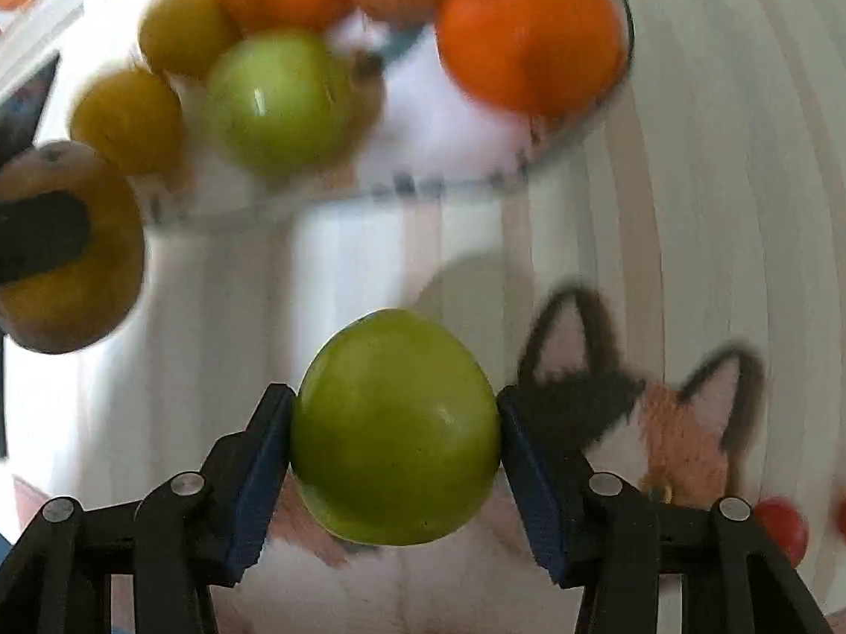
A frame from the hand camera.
> If the brown fruit located at (x=68, y=303) and the green apple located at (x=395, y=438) were packed in a box in reverse order from how the photo shows them, which side would the green apple be on, left or right?
left
> If rows were numbered upward starting from the bottom edge, which of the green apple or the brown fruit located at (x=68, y=303) would be in a lower-numbered row?
the green apple
> Copying the photo's arrangement of the brown fruit located at (x=68, y=303) and the green apple onto a shelf, which side would the green apple occupy, right or left?
right
